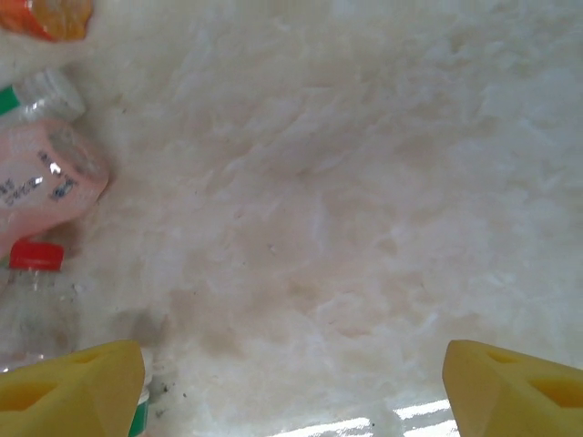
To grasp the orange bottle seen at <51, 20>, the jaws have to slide left.
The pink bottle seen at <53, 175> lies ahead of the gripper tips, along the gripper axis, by 14.7 centimetres.
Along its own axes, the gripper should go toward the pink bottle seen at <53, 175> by 15.1 centimetres to the left and 0.1 centimetres up.
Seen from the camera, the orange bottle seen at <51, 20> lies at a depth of 26.9 centimetres.
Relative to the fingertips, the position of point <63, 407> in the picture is lower.
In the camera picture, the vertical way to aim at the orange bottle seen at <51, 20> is up.
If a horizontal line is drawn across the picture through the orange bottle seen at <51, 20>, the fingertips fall below it.
